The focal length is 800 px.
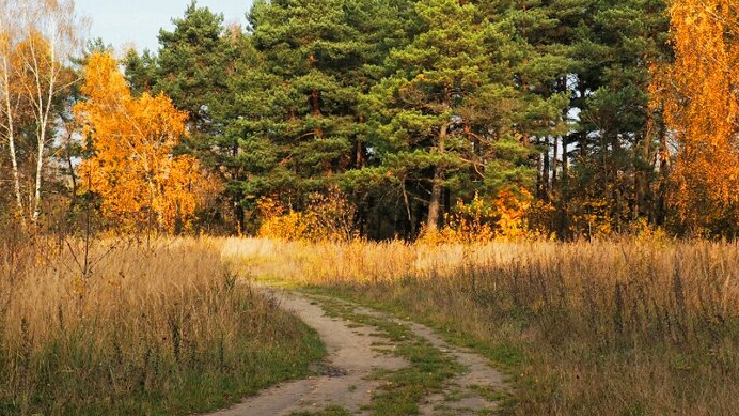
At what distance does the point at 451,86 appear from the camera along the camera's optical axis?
3533 cm

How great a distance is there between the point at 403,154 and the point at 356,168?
7.59m

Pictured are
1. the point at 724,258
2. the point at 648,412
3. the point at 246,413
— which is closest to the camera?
the point at 648,412

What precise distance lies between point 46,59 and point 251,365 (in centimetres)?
3355

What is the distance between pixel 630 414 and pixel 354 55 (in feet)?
122

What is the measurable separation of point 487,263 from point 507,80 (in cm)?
1783

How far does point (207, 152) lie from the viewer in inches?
1850

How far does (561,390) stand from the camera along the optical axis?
8283mm

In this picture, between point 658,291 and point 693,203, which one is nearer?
point 658,291

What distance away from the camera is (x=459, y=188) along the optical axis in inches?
1431

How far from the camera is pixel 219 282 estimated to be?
1338cm

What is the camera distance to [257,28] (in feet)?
140

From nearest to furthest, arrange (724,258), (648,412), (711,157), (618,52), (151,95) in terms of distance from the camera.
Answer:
(648,412) → (724,258) → (711,157) → (618,52) → (151,95)

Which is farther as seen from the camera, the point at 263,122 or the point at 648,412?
the point at 263,122

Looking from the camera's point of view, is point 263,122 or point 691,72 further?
point 263,122

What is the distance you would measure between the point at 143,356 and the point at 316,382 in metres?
2.17

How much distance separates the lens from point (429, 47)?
3481cm

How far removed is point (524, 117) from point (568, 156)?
34.0 feet

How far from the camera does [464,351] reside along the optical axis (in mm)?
12545

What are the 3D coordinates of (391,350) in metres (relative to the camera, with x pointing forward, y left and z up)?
(12.74, -0.34, -2.22)

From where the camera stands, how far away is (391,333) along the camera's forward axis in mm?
14362

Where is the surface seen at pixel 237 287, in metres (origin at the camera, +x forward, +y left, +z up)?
(14.57, 2.39, -1.41)

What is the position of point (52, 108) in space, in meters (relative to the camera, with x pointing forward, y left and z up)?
(44.87, 17.91, 5.64)
